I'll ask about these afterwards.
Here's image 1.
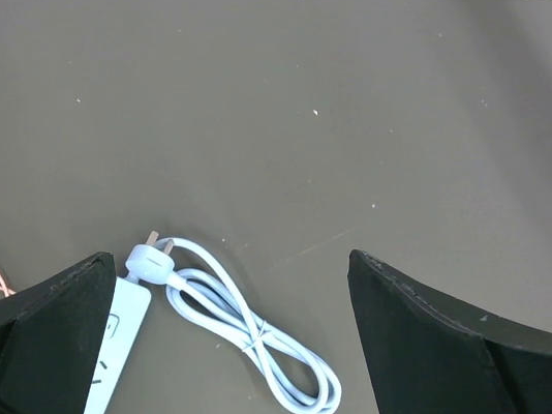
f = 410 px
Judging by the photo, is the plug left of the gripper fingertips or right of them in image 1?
Left
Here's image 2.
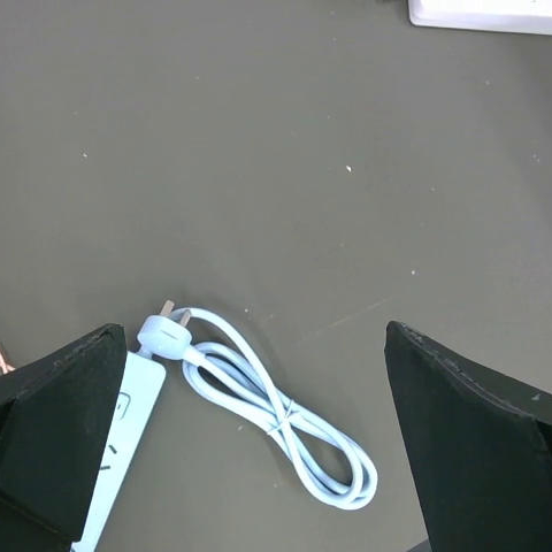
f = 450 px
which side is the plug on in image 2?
Left
